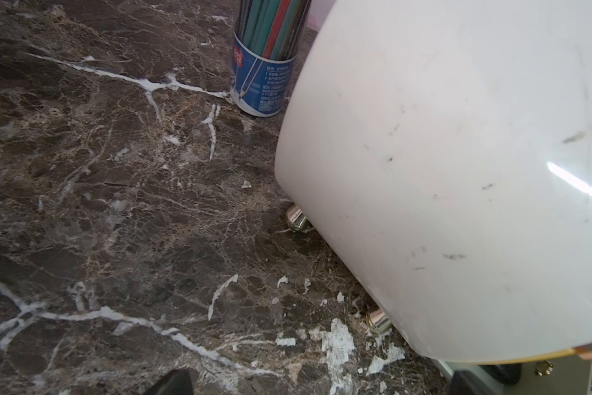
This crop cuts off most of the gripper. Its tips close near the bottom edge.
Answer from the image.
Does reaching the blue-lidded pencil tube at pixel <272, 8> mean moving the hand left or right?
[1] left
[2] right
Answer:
[1] left
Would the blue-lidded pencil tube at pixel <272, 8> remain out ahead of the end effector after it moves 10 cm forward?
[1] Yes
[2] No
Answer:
[1] Yes
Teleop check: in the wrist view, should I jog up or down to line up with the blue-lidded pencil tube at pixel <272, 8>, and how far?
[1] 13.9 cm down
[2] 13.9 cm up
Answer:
[2] 13.9 cm up
